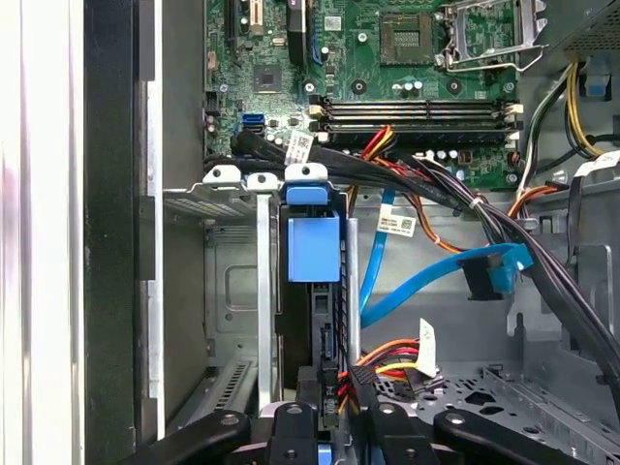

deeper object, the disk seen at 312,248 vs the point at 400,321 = the point at 400,321
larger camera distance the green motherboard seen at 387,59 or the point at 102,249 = the green motherboard seen at 387,59
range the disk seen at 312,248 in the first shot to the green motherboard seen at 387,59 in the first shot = 21.1 centimetres
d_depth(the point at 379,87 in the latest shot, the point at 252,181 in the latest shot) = 14.4 centimetres
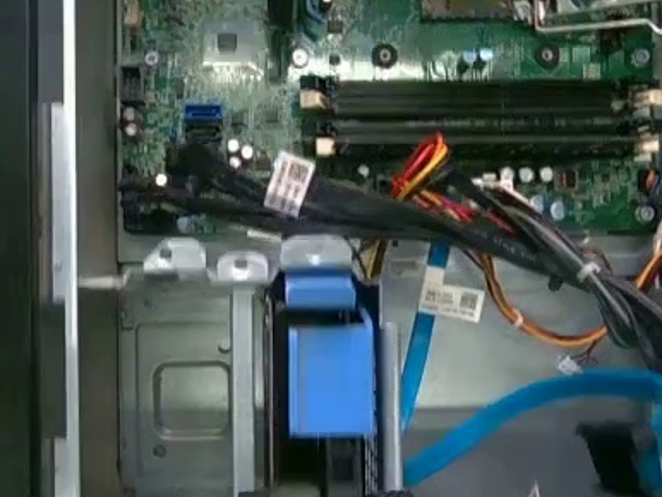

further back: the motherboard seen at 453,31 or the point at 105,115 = the motherboard seen at 453,31
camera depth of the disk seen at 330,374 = 16.6 centimetres
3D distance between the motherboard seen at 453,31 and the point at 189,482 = 24.1 centimetres
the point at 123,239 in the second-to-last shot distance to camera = 13.9 centimetres
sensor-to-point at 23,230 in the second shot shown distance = 14.3 centimetres
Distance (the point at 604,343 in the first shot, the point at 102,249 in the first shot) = 22.6 centimetres
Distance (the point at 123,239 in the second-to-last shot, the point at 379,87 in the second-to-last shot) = 23.4 centimetres
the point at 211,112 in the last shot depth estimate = 29.8 centimetres
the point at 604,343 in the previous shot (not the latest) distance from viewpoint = 18.2 centimetres
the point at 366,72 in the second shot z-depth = 31.2 centimetres
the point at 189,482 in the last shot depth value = 31.0 centimetres
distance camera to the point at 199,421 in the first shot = 10.4 centimetres
